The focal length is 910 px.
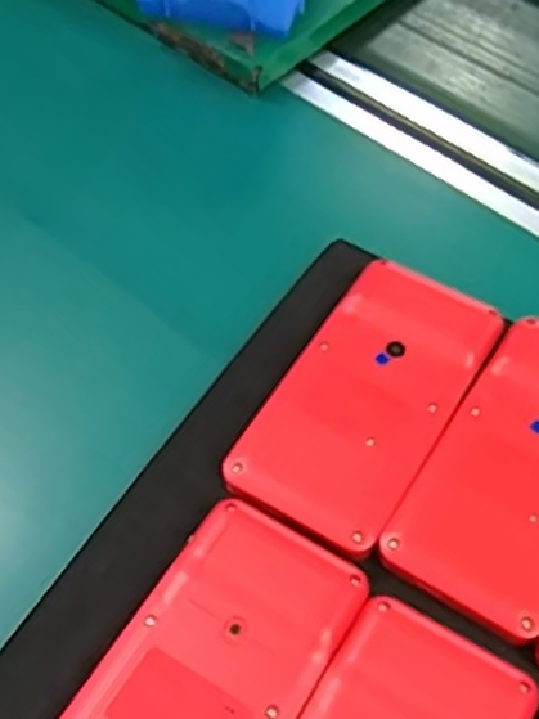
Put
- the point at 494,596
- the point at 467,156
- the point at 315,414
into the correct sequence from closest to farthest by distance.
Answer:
the point at 494,596
the point at 315,414
the point at 467,156

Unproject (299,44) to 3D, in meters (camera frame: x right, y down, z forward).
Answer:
(0.016, -0.169, 0.491)

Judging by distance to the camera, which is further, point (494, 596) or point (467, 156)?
point (467, 156)

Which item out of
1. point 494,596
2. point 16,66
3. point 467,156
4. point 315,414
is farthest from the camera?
point 16,66

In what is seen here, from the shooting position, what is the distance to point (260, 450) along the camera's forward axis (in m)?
0.33

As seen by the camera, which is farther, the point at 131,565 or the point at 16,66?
the point at 16,66

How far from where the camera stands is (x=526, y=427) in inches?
13.24

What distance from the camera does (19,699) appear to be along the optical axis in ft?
1.00

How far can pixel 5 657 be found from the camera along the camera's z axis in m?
0.31

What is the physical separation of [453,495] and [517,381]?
5.6 cm

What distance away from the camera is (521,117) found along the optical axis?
1.600 ft

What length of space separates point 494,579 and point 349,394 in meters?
0.09

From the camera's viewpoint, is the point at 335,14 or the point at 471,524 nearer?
the point at 471,524

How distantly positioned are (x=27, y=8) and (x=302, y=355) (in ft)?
1.01

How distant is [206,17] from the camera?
0.49 metres

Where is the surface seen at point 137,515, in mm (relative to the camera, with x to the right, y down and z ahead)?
(-49, 57, 334)

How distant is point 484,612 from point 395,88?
30.6 cm

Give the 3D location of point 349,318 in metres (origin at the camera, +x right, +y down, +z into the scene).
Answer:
(0.032, -0.017, 0.366)

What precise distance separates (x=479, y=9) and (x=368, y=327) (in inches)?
10.68

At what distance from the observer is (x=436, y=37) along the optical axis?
1.701 ft

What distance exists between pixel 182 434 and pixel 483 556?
123 millimetres

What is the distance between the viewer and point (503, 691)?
0.927 feet

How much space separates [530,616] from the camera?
0.30 meters
